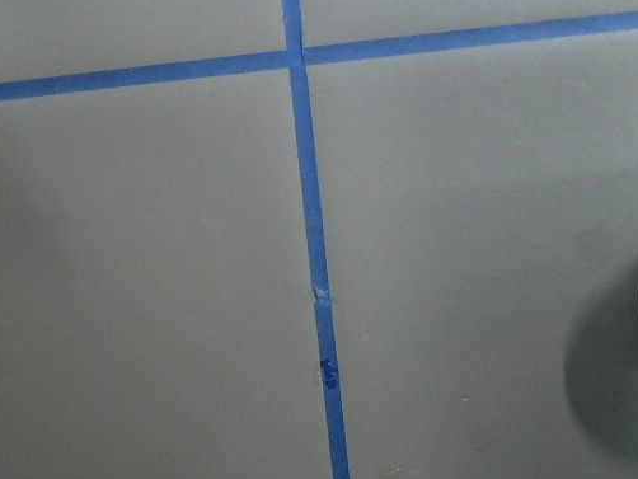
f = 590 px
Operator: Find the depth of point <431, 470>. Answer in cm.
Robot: Close to 34.4 centimeters.
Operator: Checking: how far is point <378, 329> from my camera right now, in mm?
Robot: Roughly 341 millimeters from the viewpoint.
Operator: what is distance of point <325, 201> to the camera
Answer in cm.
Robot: Around 33.7 centimeters.
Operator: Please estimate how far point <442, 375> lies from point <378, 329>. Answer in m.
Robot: Looks like 0.046 meters.
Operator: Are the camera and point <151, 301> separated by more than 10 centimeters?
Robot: Yes
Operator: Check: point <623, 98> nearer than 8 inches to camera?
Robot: No
